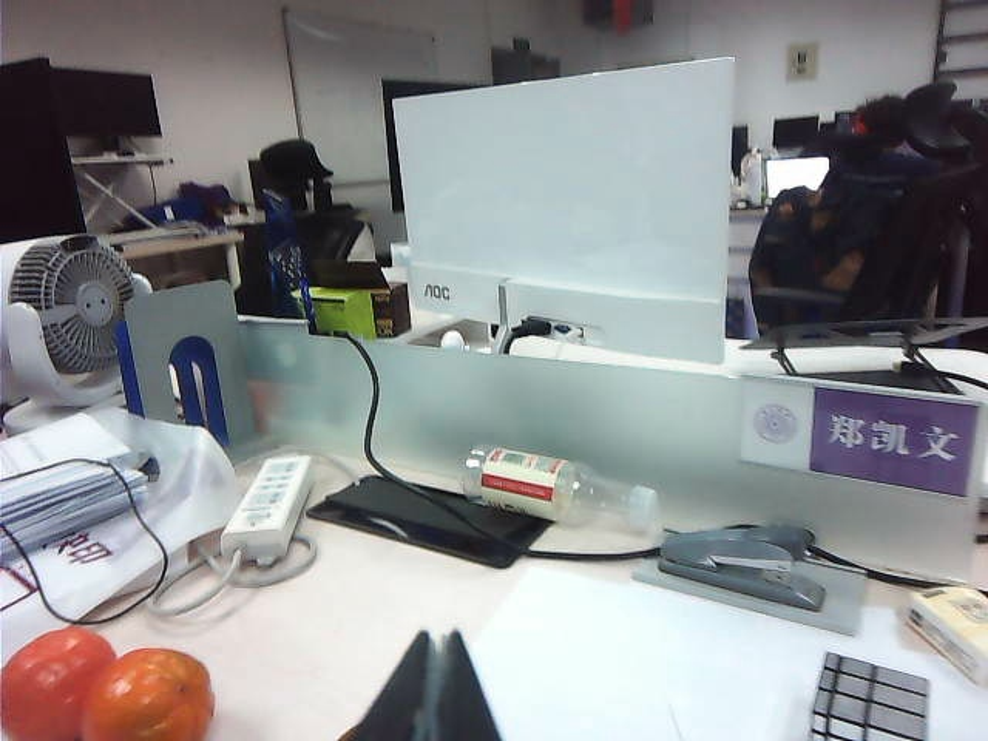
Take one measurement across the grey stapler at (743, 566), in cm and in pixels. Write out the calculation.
Actual size ~ 5.6 cm
Endpoints: (738, 591), (753, 528)
Size in the image = sqrt((753 - 738)**2 + (591 - 528)**2) = 65 px
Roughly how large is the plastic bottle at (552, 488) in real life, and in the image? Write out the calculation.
Actual size ~ 20.9 cm
Endpoints: (464, 471), (658, 509)
Size in the image = sqrt((658 - 464)**2 + (509 - 471)**2) = 198 px
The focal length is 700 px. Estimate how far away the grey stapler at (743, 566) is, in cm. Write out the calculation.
Distance from the camera = focal length * actual size / size in the image = 700 * 5.6 / 65 = 60.3 cm
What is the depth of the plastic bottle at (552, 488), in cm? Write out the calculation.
Distance from the camera = focal length * actual size / size in the image = 700 * 20.9 / 198 = 73.9 cm
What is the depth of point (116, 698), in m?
0.44
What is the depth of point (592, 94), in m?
0.80
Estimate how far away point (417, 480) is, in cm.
86.0
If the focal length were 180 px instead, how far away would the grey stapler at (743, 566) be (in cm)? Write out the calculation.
Distance from the camera = focal length * actual size / size in the image = 180 * 5.6 / 65 = 15.5 cm
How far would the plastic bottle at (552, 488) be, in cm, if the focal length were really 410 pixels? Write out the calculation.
Distance from the camera = focal length * actual size / size in the image = 410 * 20.9 / 198 = 43.3 cm
